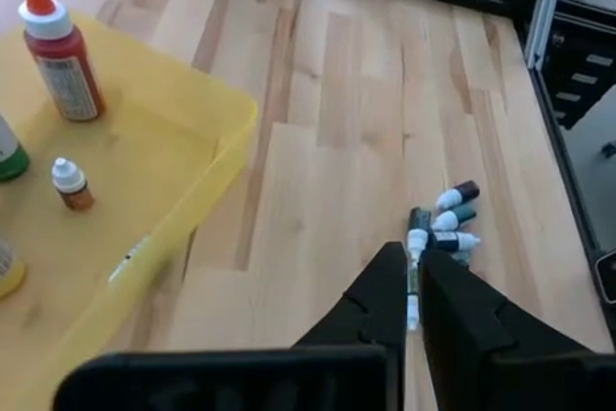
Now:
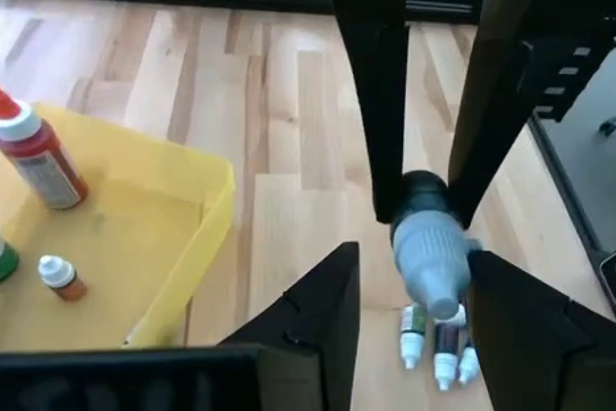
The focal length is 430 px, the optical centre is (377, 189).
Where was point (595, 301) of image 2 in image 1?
[584, 295]
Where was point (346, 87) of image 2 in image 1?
[372, 54]
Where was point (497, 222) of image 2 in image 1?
[502, 206]
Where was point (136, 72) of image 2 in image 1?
[166, 3]
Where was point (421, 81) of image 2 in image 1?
[445, 61]
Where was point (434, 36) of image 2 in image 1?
[464, 21]
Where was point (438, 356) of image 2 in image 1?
hidden
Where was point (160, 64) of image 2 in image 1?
[191, 0]
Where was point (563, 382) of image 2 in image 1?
on the gripper
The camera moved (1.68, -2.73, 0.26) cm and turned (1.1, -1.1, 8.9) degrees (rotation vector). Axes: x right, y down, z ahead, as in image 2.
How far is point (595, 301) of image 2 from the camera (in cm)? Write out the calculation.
Match in image 1: (584, 295)
Lens distortion: small
Without the rotation = (584, 295) rotated by (-1.1, 1.1, -8.9) degrees = (610, 270)
Parallax in y = 270 - 301 = -31 px
Pixels from centre = 270 - 189 = 81 px
Depth = (focal length · move down - pixels from centre · move ahead) / parallax = (430 · (-2.73) - 81 · 0.26) / (-31) = (-1173.9 - 21.06) / (-31) = -1194.96 / (-31) = 38.5 cm
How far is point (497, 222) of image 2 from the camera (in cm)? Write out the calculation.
Match in image 1: (502, 206)
Lens distortion: small
Without the rotation = (502, 206) rotated by (-1.1, 1.1, -8.9) degrees = (513, 194)
Parallax in y = 194 - 222 = -28 px
Pixels from centre = 194 - 189 = 5 px
Depth = (focal length · move down - pixels from centre · move ahead) / parallax = (430 · (-2.73) - 5 · 0.26) / (-28) = (-1173.9 - 1.3) / (-28) = -1175.2 / (-28) = 42.0 cm
